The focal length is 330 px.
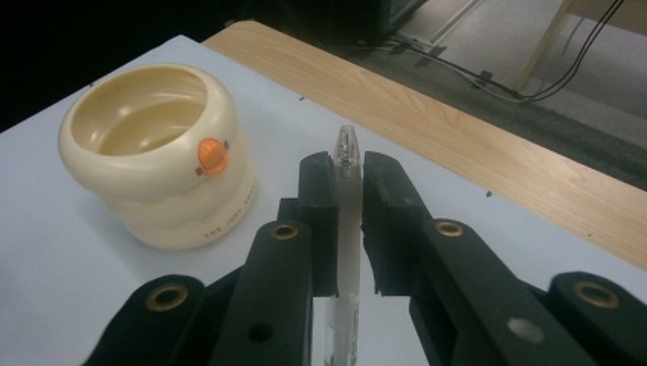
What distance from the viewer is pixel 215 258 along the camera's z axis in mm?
243

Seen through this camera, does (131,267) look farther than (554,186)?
No

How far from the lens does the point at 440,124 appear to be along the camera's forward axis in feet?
1.141

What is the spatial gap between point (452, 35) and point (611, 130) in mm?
798

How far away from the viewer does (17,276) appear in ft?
0.779

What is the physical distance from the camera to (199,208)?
0.674 feet

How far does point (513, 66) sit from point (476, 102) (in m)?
0.341

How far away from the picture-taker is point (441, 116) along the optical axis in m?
0.355

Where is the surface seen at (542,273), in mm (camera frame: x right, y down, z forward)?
(152, 63, 228)

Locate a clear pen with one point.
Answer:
[347,206]

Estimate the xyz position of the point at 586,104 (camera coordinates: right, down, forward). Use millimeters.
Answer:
(1077, -320, 1343)

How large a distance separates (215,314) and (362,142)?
25.6 cm

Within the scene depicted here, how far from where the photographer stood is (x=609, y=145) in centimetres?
121.6

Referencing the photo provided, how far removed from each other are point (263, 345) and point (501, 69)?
5.673ft

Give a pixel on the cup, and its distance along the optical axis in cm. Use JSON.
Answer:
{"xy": [156, 156], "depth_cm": 17.2}

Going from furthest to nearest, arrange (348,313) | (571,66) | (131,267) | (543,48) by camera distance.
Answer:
(571,66) > (543,48) > (131,267) > (348,313)

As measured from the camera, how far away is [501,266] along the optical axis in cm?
6.2

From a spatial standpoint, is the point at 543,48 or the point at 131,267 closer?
the point at 131,267

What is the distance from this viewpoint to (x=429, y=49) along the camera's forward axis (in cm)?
156.9
